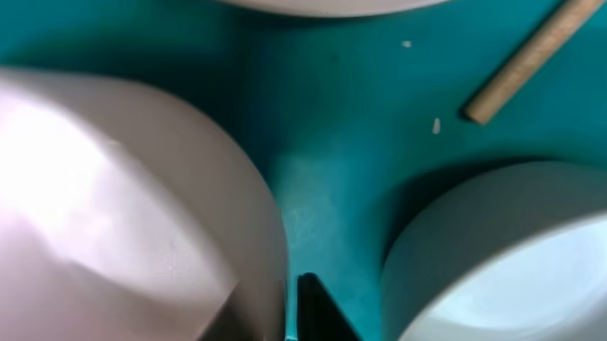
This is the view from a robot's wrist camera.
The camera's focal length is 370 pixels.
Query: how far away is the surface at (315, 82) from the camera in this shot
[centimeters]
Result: ~11.7 cm
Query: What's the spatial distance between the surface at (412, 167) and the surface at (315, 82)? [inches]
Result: ~1.8 in
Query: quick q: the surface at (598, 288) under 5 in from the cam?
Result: No
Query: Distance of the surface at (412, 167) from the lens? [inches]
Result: ~5.2 in
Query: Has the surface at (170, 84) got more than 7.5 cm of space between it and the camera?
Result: Yes
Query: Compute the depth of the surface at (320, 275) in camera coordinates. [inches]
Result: ~6.0 in
